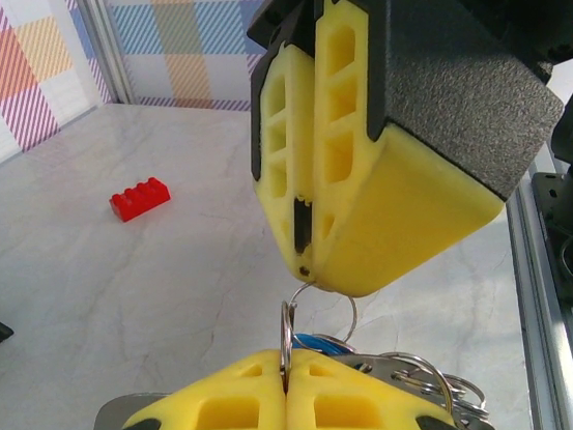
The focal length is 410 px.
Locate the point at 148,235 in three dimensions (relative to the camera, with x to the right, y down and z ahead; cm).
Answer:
(-15.3, 2.3, 45.1)

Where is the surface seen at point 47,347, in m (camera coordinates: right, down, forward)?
(-0.202, 0.112, 0.338)

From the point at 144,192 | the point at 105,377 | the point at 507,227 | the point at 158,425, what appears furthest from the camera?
the point at 144,192

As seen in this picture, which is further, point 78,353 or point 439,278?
point 439,278

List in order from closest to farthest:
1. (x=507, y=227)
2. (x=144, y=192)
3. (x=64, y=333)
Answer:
(x=64, y=333)
(x=507, y=227)
(x=144, y=192)

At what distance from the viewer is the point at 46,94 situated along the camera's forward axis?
0.70 m

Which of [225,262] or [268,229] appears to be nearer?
[225,262]

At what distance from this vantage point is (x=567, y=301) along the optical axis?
332mm

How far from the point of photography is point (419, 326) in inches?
12.84

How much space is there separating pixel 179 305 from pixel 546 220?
0.36 m

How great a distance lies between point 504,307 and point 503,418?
0.10 meters

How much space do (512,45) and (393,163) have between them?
0.164ft

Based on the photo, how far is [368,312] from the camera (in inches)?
13.47

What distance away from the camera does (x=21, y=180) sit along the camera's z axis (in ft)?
1.90

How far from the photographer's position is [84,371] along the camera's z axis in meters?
0.32

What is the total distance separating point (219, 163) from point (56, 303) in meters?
0.28

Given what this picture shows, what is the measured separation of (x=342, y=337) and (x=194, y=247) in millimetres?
188

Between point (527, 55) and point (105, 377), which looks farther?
point (105, 377)

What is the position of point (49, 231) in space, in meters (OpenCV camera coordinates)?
(-0.279, 0.020, 0.473)

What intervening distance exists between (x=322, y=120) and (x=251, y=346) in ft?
0.87

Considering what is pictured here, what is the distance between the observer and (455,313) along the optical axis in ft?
1.09

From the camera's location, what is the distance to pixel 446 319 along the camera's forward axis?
330mm

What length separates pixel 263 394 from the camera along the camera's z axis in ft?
0.23
